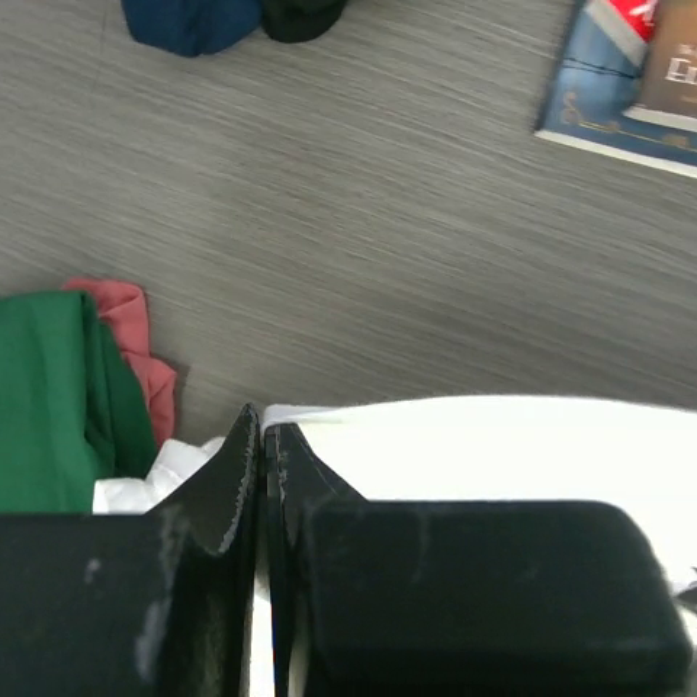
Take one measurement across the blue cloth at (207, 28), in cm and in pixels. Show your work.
Real size: about 7.2 cm
Edges: (129, 28), (254, 28)
Size in pixels = 254 - 129 = 125 px
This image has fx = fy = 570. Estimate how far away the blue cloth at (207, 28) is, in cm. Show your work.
Distance = focal length * real size / size in pixels = 570 * 7.2 / 125 = 32.8 cm
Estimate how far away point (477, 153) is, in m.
0.349
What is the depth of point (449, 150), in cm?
35.0
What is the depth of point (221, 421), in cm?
38.4
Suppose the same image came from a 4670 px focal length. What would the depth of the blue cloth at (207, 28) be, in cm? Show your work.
Distance = focal length * real size / size in pixels = 4670 * 7.2 / 125 = 269.0 cm
